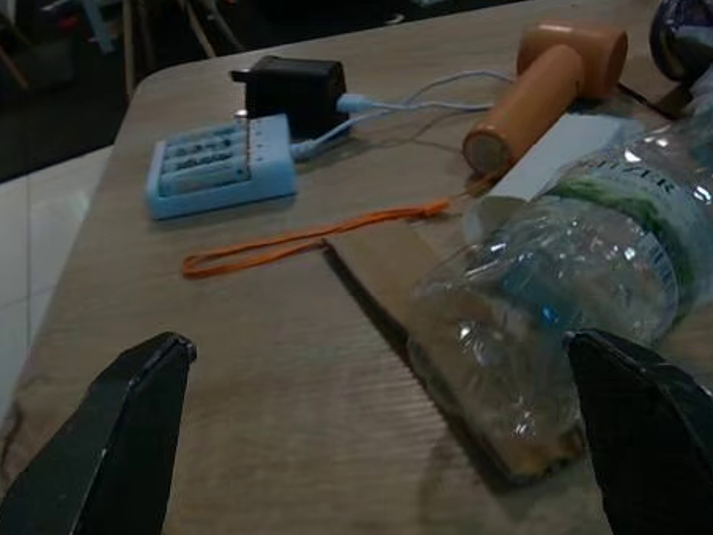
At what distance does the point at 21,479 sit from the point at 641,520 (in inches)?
3.01

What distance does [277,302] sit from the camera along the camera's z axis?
293 mm

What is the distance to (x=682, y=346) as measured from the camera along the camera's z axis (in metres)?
0.24

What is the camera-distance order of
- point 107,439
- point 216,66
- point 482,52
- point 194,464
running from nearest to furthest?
1. point 107,439
2. point 194,464
3. point 482,52
4. point 216,66

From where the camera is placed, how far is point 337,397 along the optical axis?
9.68 inches

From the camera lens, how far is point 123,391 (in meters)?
0.08

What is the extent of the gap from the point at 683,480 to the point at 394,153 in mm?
312

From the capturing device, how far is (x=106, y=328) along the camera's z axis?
0.30m

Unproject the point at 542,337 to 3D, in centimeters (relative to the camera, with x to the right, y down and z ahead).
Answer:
(5.2, 2.0, 18.4)

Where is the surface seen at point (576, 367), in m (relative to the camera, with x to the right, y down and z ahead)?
(0.037, 0.017, 0.109)

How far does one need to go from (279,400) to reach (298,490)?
1.58 inches

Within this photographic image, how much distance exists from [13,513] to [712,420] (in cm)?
8.0

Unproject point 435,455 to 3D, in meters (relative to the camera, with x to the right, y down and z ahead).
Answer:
(0.027, 0.064, 0.221)

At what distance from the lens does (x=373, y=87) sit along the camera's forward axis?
0.44 metres

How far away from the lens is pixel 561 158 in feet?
0.99

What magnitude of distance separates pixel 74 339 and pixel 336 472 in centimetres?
15.0

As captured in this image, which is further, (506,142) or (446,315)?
(506,142)

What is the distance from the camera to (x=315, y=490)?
0.714ft

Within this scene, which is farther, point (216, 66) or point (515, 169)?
point (216, 66)

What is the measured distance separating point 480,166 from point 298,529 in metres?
0.20

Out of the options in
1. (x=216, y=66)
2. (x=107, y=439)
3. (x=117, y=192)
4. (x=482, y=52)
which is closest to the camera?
(x=107, y=439)

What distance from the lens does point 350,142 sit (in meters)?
0.39

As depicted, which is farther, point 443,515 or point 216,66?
point 216,66
